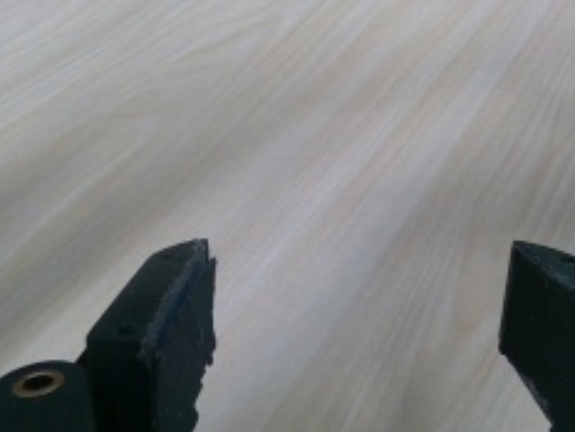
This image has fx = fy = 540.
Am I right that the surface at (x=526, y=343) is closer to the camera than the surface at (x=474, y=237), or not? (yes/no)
Yes
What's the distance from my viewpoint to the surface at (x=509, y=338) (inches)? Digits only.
4.0
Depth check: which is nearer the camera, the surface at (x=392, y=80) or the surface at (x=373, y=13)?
surface at (x=392, y=80)
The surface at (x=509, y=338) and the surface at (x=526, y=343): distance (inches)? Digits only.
0.4
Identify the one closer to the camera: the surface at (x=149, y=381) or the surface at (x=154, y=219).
surface at (x=149, y=381)
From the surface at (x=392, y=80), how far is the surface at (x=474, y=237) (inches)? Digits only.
4.1
